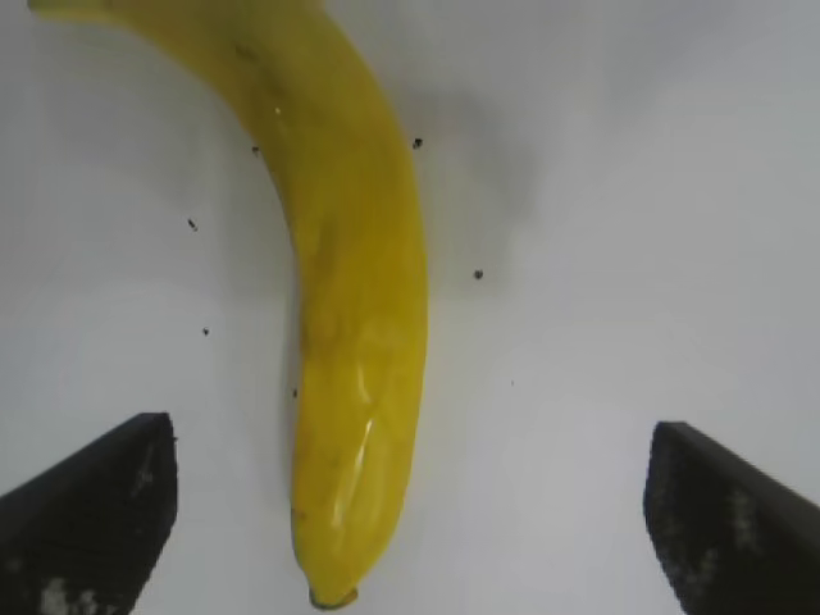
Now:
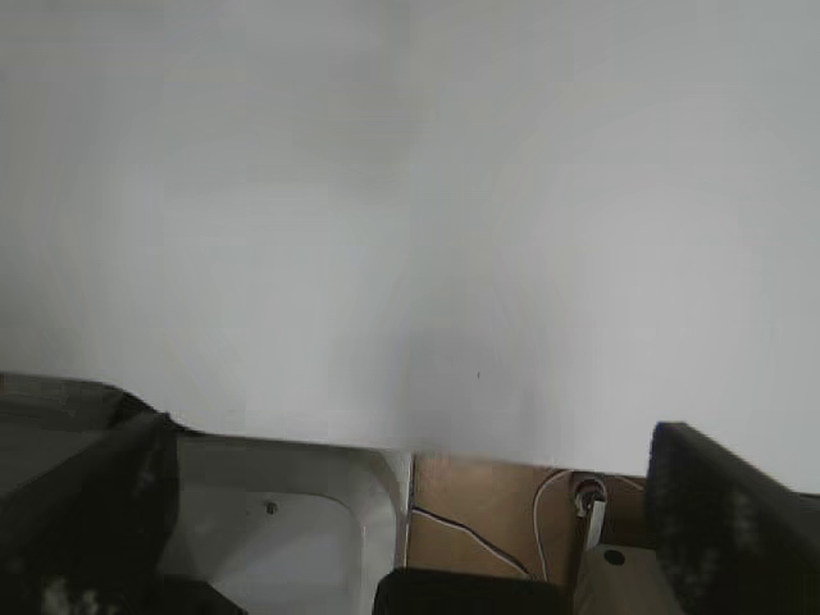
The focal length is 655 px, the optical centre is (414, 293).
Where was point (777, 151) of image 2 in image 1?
out of view
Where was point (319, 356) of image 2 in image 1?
out of view
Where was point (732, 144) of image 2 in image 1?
out of view
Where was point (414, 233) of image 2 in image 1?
out of view
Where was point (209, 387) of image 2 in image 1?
out of view
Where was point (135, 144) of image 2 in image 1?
out of view
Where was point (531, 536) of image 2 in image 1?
out of view
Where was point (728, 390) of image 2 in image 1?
out of view
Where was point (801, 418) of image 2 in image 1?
out of view
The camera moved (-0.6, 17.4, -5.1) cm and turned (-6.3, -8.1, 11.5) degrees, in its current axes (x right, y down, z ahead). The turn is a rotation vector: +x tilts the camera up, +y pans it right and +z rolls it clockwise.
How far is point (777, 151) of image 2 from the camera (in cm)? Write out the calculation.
Match in image 1: out of view, so can't triangulate
Depth: about 27.9 cm
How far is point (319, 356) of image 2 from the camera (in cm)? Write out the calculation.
Match in image 1: out of view, so can't triangulate
Depth: about 31.5 cm
